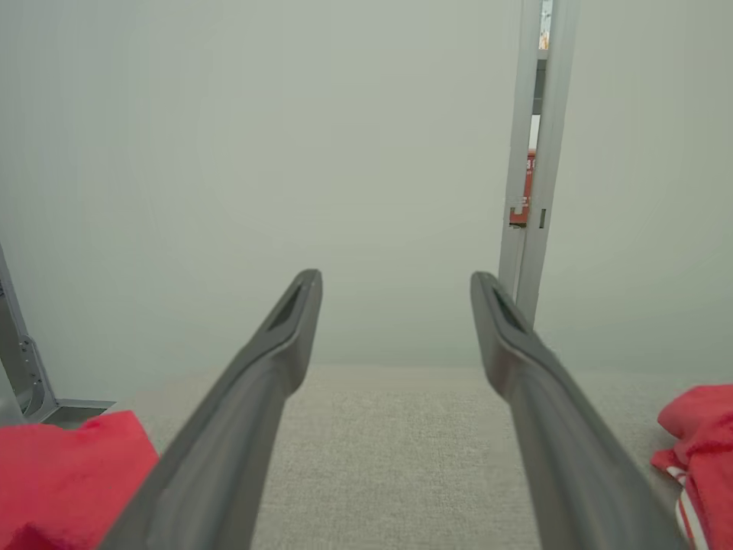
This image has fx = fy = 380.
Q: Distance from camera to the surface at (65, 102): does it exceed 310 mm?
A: Yep
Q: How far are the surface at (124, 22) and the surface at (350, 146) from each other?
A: Looks like 417 mm.
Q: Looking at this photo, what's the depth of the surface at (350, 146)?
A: I'd say 632 mm.
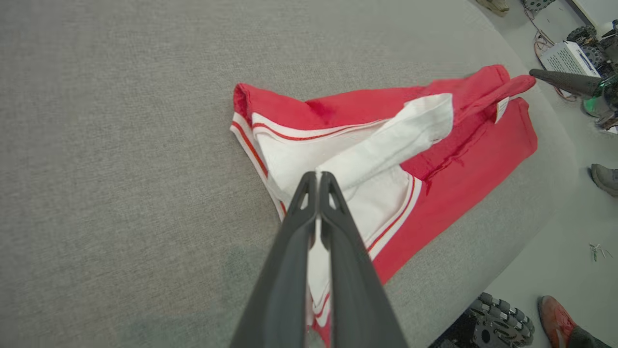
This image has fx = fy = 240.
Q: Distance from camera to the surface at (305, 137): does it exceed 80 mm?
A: Yep
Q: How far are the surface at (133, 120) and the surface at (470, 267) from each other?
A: Looks like 369 mm.
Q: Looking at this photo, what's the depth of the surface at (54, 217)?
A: I'd say 146 mm.
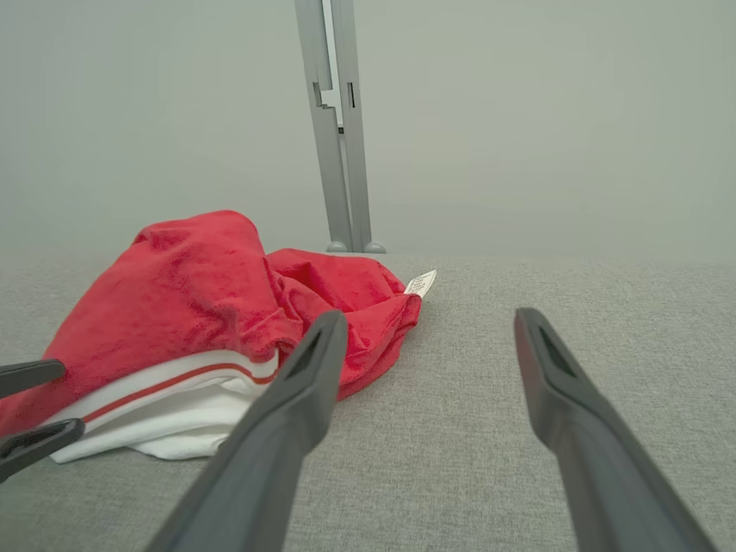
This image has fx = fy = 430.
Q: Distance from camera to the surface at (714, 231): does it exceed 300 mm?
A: Yep
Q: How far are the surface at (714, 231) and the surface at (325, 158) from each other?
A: Looks like 664 mm.
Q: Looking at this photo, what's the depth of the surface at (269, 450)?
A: I'd say 74 mm.
